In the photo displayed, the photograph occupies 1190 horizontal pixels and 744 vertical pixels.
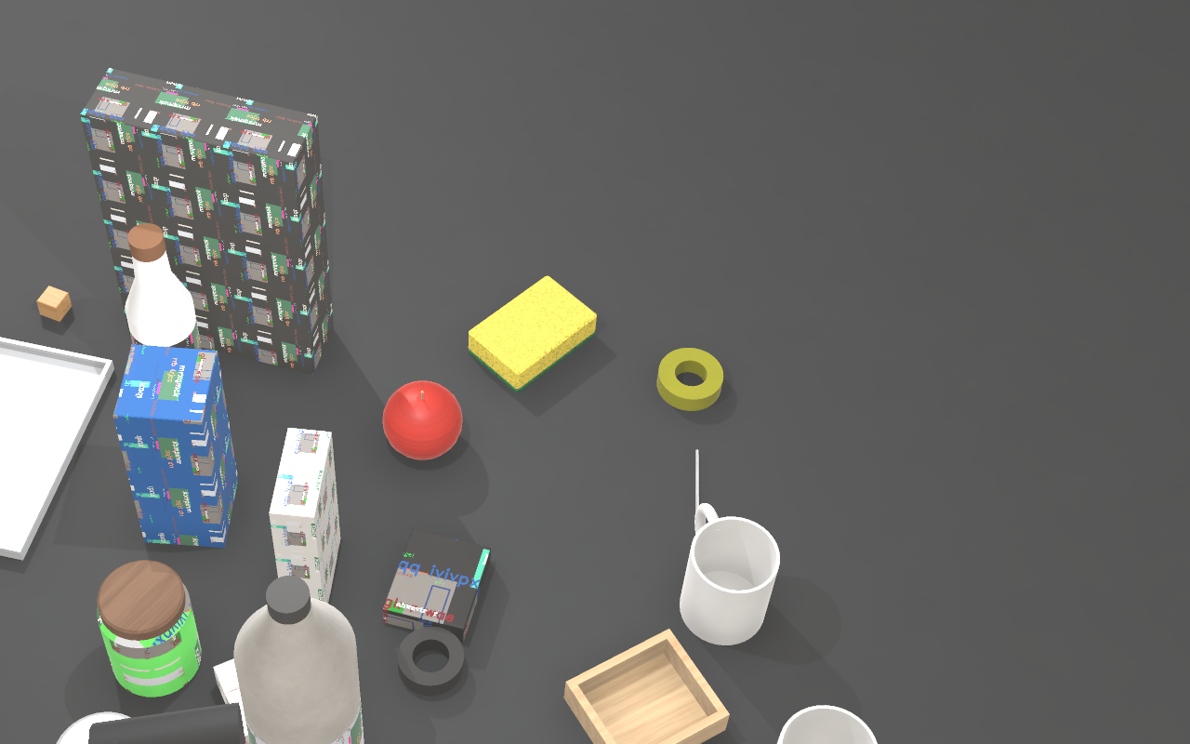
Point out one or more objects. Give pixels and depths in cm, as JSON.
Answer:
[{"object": "jar", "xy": [149, 628], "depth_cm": 141.5}, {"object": "cube", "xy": [54, 303], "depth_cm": 172.4}]

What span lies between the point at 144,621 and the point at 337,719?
218 mm

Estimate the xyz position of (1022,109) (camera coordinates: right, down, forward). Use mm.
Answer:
(491, -302, 2023)

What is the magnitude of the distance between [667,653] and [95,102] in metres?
0.689

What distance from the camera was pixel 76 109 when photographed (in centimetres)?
191.9

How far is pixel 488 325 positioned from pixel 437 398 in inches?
5.07

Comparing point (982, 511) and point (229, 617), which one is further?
point (982, 511)

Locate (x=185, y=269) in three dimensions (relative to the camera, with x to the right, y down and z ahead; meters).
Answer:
(-0.382, -0.096, 1.639)

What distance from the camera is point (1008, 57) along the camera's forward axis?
6.813 feet

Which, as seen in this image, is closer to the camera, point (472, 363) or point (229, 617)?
point (229, 617)

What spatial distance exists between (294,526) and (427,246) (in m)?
0.477

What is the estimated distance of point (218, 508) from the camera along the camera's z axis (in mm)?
1544

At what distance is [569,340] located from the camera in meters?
1.736

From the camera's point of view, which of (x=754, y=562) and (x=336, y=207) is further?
(x=336, y=207)

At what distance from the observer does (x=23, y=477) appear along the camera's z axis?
5.321 feet

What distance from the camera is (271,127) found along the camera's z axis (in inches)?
59.50

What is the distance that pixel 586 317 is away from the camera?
1.745 metres

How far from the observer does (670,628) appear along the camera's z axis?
1.575 metres
